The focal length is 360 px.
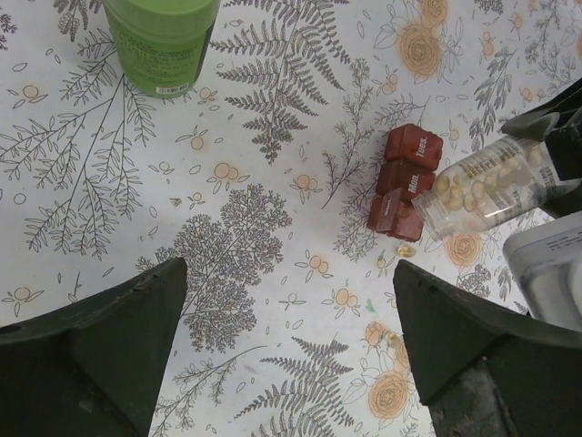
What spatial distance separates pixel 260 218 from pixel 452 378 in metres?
0.178

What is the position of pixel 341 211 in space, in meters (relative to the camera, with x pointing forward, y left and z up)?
(0.275, -0.038, 0.008)

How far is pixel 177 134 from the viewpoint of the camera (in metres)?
0.232

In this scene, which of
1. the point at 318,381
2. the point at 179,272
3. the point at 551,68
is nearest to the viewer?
the point at 179,272

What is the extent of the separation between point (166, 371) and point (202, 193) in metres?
0.121

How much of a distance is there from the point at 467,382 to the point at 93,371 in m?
0.089

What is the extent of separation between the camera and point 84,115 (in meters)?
0.213

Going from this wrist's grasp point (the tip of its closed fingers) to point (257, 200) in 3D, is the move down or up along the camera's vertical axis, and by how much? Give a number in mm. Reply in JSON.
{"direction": "up", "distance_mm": 34}

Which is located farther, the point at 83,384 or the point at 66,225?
the point at 66,225

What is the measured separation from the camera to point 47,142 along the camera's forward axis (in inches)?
8.16

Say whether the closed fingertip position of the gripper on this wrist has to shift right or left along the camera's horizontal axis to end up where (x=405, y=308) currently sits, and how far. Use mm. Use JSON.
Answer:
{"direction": "right", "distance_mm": 44}

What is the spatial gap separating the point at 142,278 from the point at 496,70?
35.4 centimetres

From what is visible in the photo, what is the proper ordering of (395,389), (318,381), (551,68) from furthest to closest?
(551,68)
(395,389)
(318,381)

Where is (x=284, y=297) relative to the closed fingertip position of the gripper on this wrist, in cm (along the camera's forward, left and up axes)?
(11.2, 0.4, -3.6)

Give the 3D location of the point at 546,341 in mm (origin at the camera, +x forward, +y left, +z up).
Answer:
(65, -47, -22)

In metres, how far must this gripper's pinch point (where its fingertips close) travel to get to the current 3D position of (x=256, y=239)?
0.107

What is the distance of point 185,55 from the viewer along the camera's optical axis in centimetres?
16.8

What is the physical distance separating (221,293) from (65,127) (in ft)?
0.466

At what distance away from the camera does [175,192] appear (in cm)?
23.3

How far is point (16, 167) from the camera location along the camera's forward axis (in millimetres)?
203

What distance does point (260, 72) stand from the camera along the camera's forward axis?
249 millimetres

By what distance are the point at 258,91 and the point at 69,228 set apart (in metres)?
0.152

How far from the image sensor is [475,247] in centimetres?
32.4

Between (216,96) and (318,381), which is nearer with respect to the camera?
(216,96)

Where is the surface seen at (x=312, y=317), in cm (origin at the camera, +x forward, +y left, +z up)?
(27.0, -1.5, -7.3)

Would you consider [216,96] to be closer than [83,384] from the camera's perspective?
No

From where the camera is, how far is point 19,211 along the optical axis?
0.204 metres
